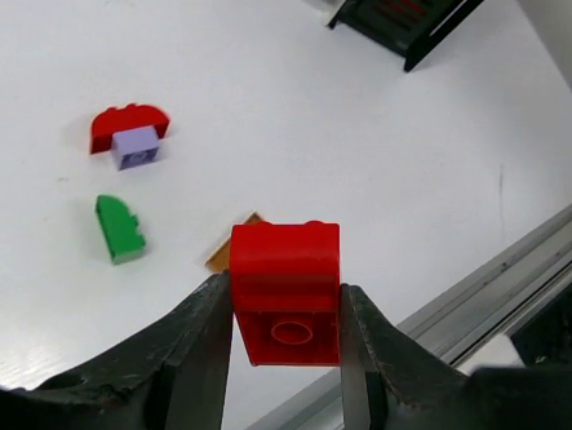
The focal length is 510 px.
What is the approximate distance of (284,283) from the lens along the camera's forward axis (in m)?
0.147

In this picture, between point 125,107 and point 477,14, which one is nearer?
point 125,107

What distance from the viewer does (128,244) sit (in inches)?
14.66

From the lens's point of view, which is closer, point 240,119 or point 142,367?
point 142,367

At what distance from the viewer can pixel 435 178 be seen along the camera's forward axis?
55.4cm

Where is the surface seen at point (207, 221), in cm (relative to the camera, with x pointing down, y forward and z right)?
(0.6, 43.5, -6.7)

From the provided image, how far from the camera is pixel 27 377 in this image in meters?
0.348

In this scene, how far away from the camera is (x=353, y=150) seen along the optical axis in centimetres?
52.1

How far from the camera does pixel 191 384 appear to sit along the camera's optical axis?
9.4cm

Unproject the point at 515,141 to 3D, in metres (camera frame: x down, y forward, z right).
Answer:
(-0.093, 0.628, 0.289)

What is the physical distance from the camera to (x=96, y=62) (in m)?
0.445

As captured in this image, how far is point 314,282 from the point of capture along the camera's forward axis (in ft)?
0.478

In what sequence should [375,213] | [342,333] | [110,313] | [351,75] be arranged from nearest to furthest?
[342,333] → [110,313] → [375,213] → [351,75]

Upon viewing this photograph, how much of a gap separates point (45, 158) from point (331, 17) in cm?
32.8

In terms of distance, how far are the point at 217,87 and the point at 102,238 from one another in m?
0.180

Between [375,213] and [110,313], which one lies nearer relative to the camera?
[110,313]

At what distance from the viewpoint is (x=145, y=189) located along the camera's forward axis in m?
0.424

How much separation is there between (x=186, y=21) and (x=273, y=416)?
0.369 meters

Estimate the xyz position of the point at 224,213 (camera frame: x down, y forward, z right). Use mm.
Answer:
(-1, 443, -53)

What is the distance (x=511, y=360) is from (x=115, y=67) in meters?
0.472

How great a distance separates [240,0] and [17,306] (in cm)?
36.1

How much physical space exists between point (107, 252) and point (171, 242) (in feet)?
0.162

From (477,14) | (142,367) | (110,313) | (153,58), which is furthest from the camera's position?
(477,14)
